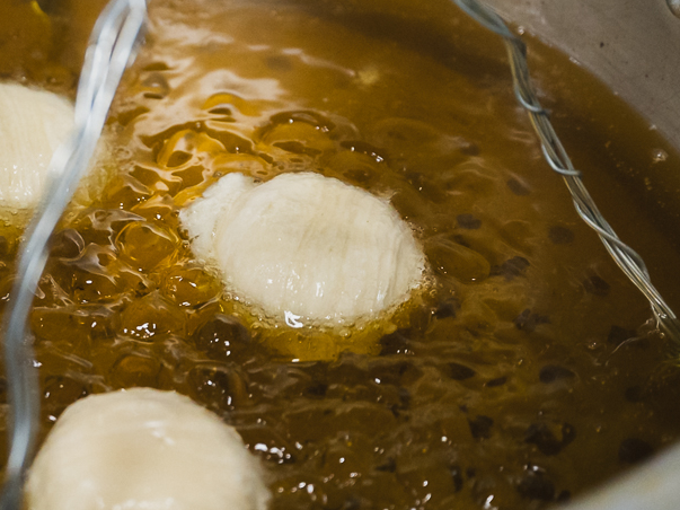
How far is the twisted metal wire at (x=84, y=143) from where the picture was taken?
Around 24.5 inches.
